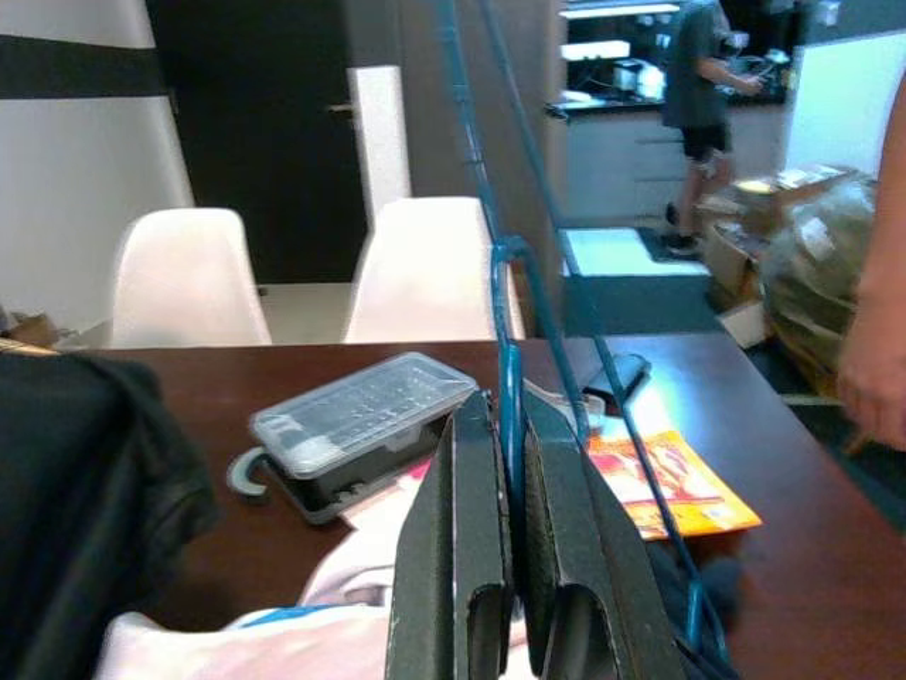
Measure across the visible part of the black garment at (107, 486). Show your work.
Physical span ≈ 12.1 cm
Endpoints: (107, 360), (107, 624)
Span in pixels = 624 - 360 = 264 px
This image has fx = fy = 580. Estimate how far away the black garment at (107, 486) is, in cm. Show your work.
Depth = focal length · physical span / span in pixels = 580 · 12.1 / 264 = 26.6 cm
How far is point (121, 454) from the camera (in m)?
0.265
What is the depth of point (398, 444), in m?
0.437
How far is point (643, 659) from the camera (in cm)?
6.3
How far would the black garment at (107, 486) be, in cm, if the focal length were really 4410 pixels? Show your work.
Depth = focal length · physical span / span in pixels = 4410 · 12.1 / 264 = 202.1 cm
